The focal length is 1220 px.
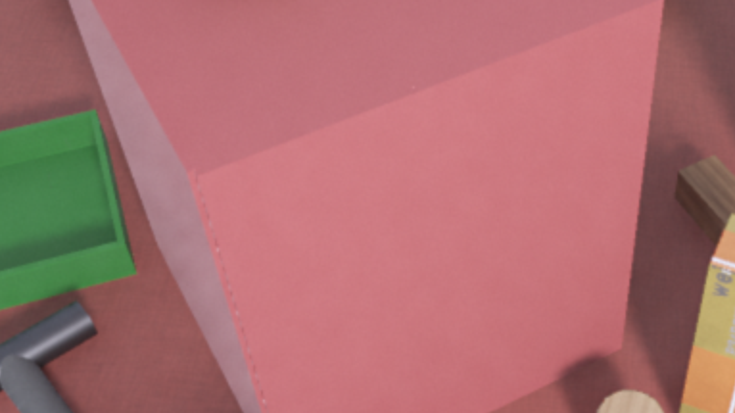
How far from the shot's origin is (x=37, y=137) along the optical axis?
946 millimetres

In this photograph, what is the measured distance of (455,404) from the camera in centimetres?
75.1

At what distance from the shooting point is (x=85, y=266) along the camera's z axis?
2.829 feet

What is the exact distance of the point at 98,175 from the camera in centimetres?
94.3

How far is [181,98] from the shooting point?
22.07 inches
